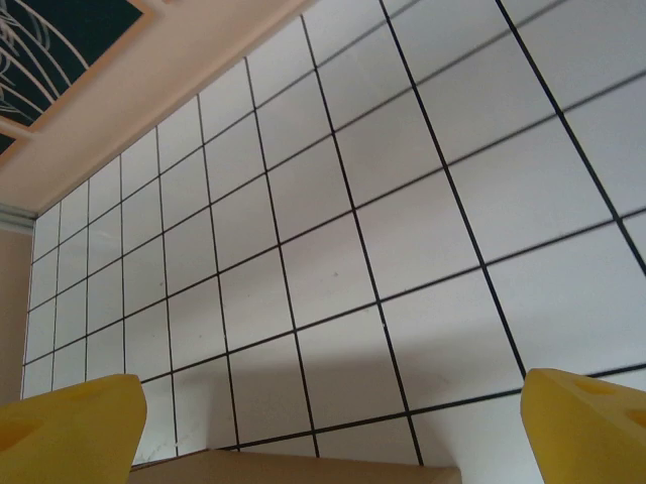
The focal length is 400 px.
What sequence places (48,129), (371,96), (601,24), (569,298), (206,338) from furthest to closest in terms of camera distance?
(48,129), (206,338), (371,96), (601,24), (569,298)

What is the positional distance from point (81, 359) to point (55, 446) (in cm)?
67.1

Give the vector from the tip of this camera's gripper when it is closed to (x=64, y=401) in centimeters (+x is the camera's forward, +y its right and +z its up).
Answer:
(-1.8, -5.1, 0.5)

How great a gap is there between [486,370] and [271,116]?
0.385 metres

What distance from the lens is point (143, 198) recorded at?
629mm

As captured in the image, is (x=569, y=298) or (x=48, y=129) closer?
(x=569, y=298)

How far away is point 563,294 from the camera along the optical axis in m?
0.298

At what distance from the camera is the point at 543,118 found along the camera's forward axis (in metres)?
0.333

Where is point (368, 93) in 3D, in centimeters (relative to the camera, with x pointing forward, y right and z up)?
(43.7, 5.1, 16.8)

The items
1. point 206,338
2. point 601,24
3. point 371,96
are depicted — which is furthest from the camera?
point 206,338

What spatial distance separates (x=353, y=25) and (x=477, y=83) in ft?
0.601

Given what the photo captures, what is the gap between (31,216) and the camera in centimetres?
86.2

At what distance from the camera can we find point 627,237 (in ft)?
0.933

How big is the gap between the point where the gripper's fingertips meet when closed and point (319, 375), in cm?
31.4

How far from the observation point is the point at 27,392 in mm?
691

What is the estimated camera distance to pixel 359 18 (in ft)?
1.532

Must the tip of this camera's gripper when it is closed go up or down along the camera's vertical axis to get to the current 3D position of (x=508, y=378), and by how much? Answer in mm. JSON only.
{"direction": "down", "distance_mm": 68}

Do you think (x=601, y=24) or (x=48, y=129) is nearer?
(x=601, y=24)

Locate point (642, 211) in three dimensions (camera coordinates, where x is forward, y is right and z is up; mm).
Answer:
(283, 229, 25)

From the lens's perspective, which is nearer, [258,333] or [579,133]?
[579,133]

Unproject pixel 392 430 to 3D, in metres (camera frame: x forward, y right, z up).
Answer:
(0.344, 0.060, -0.159)

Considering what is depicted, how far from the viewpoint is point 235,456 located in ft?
1.347

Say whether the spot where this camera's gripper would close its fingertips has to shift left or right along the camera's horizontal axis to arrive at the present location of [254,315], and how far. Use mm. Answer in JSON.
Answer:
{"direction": "left", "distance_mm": 79}

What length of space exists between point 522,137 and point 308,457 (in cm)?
35.0

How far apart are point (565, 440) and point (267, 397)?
38.0 cm

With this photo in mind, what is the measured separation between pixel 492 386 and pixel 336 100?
0.337 metres

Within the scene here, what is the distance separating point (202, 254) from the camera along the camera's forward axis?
525 mm
